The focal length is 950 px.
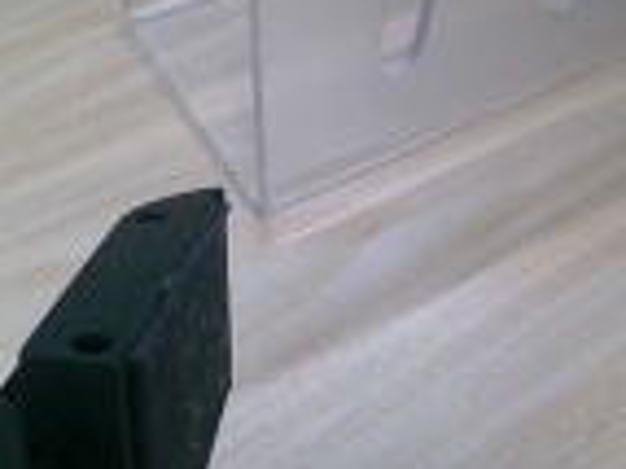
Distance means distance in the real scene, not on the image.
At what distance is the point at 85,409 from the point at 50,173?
0.410 feet

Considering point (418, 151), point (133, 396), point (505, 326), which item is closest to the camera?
point (133, 396)

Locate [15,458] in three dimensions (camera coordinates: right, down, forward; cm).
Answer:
(-2.2, 1.6, 7.1)

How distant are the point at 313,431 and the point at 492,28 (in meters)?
0.08

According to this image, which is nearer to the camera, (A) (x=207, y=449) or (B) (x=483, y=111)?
(A) (x=207, y=449)

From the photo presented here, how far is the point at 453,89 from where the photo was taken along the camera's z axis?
7.50 inches

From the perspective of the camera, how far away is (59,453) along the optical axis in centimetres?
7.9

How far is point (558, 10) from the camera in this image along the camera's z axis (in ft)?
0.62

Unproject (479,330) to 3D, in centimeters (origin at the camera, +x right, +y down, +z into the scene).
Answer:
(3.1, 1.8, 17.3)

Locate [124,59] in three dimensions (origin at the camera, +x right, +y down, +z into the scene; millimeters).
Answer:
(-41, -38, 216)

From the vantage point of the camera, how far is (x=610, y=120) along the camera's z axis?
0.21 m

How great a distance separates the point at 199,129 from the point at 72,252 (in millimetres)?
38

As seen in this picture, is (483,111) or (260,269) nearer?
(260,269)

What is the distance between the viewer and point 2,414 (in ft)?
0.25

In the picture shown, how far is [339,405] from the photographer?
16.4 cm

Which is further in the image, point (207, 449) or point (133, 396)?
point (207, 449)

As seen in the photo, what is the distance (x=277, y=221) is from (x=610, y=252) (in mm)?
66

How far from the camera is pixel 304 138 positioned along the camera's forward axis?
17.8 cm

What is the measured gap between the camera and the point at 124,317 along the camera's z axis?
0.274ft

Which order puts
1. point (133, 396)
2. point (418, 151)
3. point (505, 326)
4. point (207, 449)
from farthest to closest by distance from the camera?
point (418, 151) > point (505, 326) > point (207, 449) > point (133, 396)

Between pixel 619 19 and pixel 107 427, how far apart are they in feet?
0.54

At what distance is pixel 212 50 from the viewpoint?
21.6 cm
